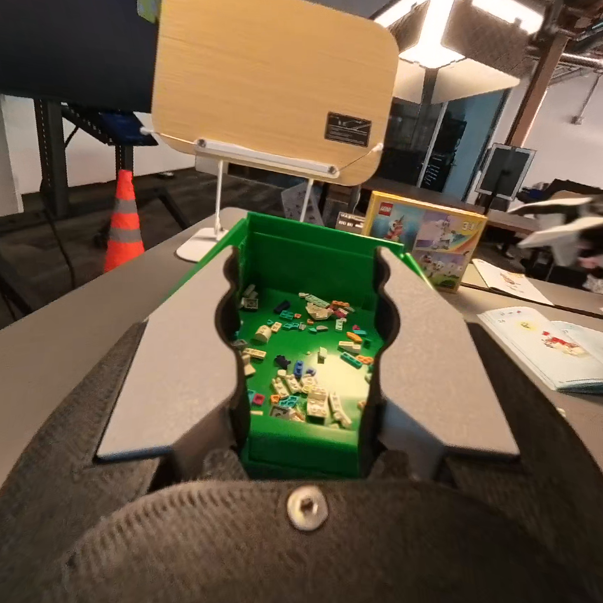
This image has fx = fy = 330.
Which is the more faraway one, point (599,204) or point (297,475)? point (599,204)
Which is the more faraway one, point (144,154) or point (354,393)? point (144,154)
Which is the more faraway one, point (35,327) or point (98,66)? point (98,66)
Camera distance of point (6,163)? 211 centimeters
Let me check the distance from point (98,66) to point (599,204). 166 centimeters
